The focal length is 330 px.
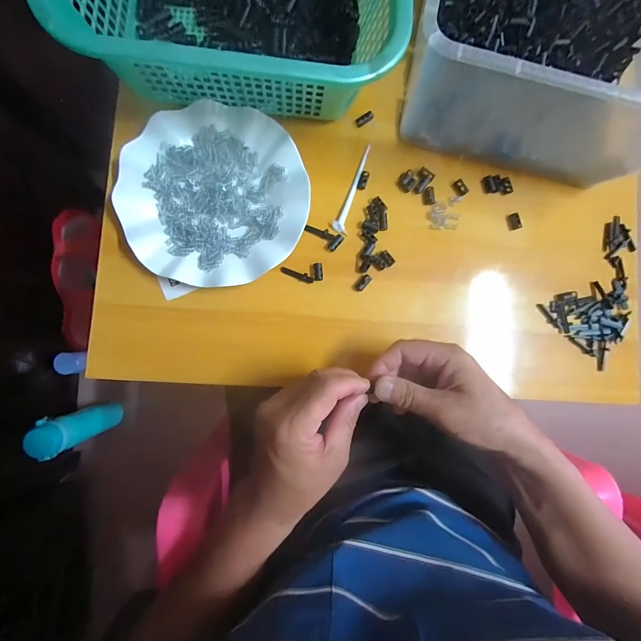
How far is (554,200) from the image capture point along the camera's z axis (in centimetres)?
38.3

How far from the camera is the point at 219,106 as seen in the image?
0.336 m

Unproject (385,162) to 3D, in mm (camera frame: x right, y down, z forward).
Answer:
(72, -176, 368)

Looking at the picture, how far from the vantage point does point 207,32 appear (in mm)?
350

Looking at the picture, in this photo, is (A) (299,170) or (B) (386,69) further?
(A) (299,170)

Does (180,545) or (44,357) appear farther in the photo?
(44,357)

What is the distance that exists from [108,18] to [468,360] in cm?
45.9

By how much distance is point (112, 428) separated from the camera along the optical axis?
2.518ft

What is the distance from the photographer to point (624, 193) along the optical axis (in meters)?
0.387

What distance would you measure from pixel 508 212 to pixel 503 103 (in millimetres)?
118

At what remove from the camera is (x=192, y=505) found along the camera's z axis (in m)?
0.327

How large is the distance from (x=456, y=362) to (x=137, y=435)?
0.806m

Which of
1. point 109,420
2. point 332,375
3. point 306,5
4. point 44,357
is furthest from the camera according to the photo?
point 109,420

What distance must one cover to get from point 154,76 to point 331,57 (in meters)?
0.181

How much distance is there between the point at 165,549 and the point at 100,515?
59.6 cm

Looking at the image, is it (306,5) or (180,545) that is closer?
(180,545)

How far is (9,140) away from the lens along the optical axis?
1.975 ft

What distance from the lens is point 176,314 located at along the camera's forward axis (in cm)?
33.9

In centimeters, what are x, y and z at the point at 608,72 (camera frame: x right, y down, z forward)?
(33.7, -28.9, 38.7)

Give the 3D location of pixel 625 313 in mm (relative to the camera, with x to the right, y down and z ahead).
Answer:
(349, -8, 378)

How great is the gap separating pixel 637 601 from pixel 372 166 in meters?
0.452

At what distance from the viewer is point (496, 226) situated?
1.238 ft

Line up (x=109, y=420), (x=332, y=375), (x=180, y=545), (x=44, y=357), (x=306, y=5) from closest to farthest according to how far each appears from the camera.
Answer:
(x=332, y=375), (x=180, y=545), (x=306, y=5), (x=44, y=357), (x=109, y=420)
